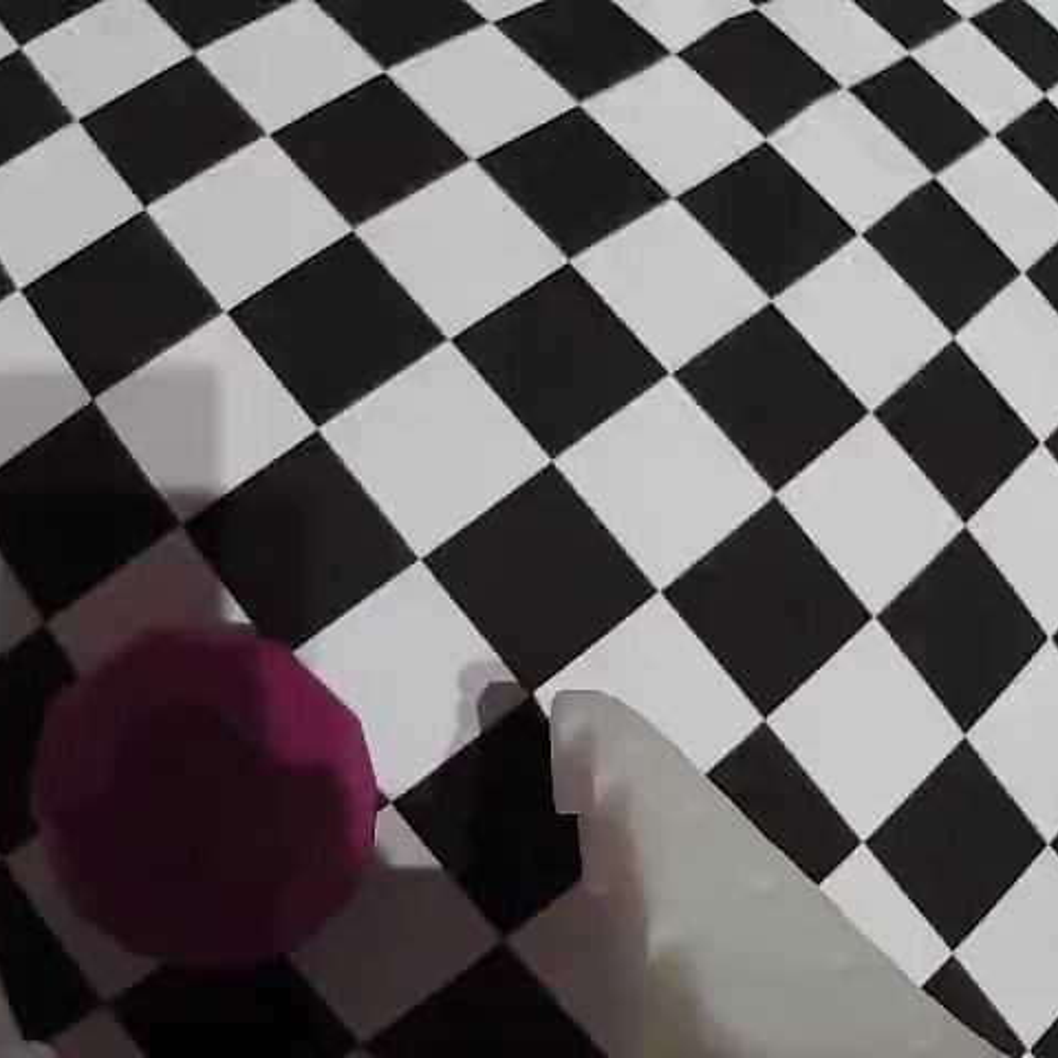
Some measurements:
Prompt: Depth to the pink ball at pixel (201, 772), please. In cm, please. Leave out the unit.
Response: 10.6

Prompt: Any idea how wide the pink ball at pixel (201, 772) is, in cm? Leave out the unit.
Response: 3.2

